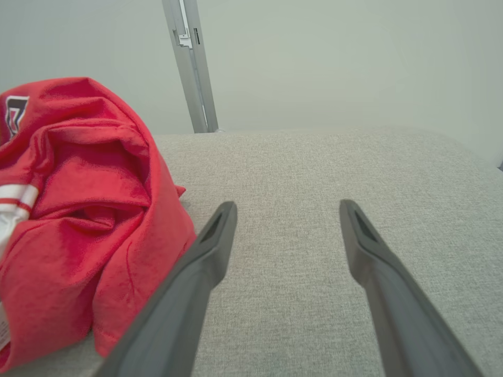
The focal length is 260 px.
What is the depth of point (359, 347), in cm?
16.2
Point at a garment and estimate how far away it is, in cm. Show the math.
Pixel: (79, 210)
Endpoints: (69, 78), (69, 344)
Span in pixels = 344 - 78 = 266 px
Actual span ≈ 17.4 cm
Distance from the camera = focal length * actual span / span in pixels = 260 * 17.4 / 266 = 17.0 cm
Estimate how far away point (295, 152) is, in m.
0.36
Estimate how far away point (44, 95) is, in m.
0.17
